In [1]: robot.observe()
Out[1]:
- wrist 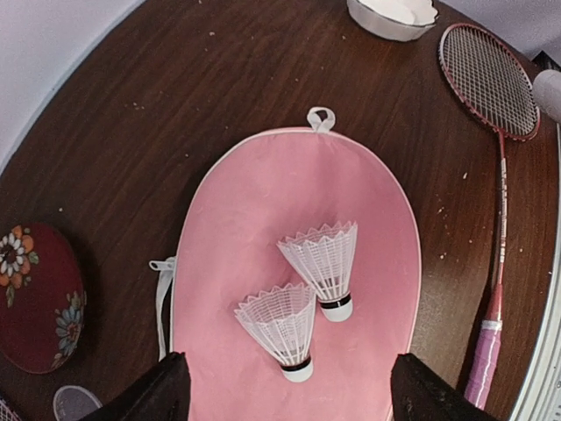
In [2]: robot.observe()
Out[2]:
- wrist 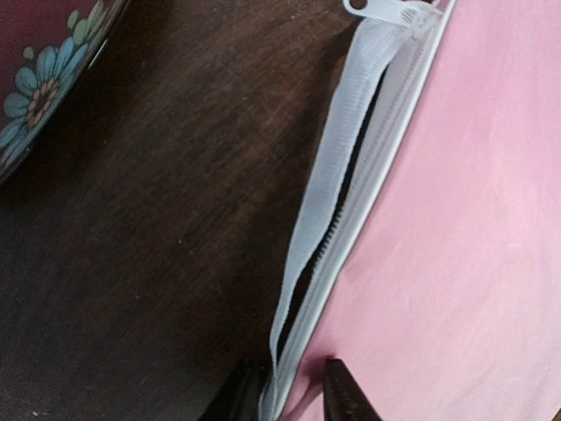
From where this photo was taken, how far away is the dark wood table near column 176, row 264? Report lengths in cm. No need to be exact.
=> 9cm
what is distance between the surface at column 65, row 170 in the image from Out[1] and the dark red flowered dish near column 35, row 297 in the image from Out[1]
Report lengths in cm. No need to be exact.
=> 14cm
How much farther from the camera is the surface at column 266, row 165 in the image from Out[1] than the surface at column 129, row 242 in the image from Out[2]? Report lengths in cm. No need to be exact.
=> 17cm
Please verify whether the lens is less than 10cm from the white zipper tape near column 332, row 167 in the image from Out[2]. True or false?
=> true
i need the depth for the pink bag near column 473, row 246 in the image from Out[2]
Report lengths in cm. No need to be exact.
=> 10cm
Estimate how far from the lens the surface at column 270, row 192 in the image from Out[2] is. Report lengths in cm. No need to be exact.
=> 9cm
